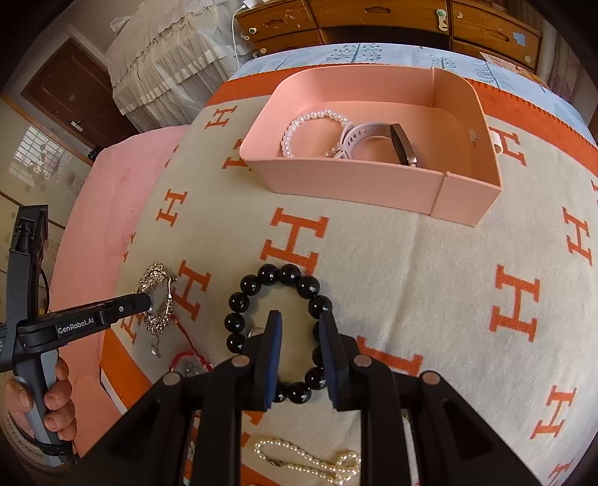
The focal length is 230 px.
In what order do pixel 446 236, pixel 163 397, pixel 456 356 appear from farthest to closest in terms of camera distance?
1. pixel 446 236
2. pixel 456 356
3. pixel 163 397

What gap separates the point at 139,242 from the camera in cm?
24.8

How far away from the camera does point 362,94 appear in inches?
7.09

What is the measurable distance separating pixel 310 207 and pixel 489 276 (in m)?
0.142

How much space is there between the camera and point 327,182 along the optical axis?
0.486ft

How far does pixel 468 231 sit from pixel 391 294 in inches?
2.84

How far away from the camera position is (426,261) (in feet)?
0.434

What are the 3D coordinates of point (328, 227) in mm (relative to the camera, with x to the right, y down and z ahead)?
(20, -22, 163)

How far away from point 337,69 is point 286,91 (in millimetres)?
54

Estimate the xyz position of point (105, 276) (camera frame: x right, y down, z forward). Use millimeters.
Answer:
(-585, 56, 501)

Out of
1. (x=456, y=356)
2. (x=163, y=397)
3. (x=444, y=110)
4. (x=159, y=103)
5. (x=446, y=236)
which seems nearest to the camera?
(x=163, y=397)

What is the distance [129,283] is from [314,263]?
24.4 centimetres

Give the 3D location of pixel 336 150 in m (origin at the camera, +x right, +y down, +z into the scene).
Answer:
(0.027, -0.080, 0.157)

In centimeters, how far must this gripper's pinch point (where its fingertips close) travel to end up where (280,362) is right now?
4.2

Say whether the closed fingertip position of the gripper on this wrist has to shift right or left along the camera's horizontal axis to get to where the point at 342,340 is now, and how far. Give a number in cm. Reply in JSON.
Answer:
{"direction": "right", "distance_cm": 1.7}

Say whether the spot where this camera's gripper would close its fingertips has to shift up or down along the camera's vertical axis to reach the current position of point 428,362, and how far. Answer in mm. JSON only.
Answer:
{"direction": "down", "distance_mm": 28}

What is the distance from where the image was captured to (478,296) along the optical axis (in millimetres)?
113

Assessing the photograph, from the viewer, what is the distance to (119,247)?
0.509 metres

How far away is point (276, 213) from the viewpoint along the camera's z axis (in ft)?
0.597

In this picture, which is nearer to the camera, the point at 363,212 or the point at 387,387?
the point at 387,387

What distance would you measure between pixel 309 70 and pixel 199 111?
1383 millimetres

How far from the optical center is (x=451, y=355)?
0.109 meters

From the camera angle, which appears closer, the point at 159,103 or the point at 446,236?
the point at 446,236

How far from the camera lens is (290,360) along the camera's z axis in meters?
0.143

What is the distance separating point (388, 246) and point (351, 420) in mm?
118

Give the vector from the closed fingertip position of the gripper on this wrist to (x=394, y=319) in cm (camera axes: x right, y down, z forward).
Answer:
(5.7, 0.2, 0.0)
